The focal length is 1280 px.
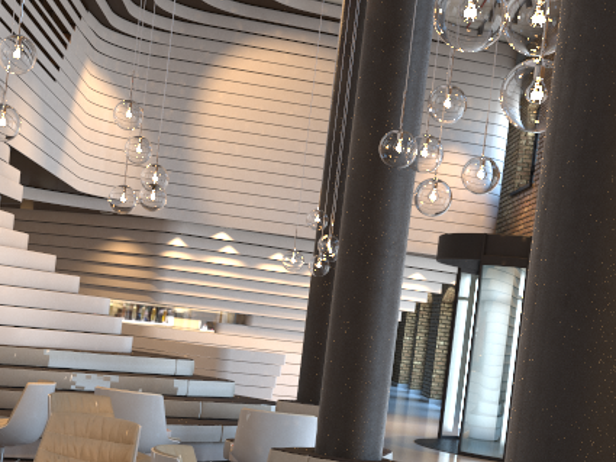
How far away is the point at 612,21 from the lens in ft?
5.32

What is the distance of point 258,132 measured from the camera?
1937cm

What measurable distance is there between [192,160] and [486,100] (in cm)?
476

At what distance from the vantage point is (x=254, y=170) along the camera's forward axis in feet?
63.5

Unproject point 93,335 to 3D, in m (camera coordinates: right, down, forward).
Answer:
(-2.07, 1.01, 12.29)

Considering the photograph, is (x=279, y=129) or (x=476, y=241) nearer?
(x=476, y=241)

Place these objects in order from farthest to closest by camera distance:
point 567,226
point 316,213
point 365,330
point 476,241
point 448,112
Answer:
point 476,241 → point 316,213 → point 365,330 → point 448,112 → point 567,226

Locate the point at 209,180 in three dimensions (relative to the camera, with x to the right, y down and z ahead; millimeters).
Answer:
(-1464, -737, 19149)

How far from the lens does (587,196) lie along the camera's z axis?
1608 mm

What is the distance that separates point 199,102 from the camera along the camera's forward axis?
62.9ft

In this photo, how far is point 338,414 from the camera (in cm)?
685

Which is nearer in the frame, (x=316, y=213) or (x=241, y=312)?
(x=316, y=213)

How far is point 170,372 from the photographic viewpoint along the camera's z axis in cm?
1267

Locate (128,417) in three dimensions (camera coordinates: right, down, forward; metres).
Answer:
(-1.34, 1.39, 9.41)

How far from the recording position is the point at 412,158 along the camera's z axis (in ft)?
18.5

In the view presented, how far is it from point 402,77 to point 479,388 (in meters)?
9.30

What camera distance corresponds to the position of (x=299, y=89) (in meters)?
19.6

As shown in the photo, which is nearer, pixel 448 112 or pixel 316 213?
pixel 448 112

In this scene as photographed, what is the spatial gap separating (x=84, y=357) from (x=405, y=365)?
2300 cm

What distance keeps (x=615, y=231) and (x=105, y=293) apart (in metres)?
18.8

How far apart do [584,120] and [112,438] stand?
5.71m

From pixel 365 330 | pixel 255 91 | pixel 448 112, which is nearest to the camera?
pixel 448 112

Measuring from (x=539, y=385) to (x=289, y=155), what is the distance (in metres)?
17.9
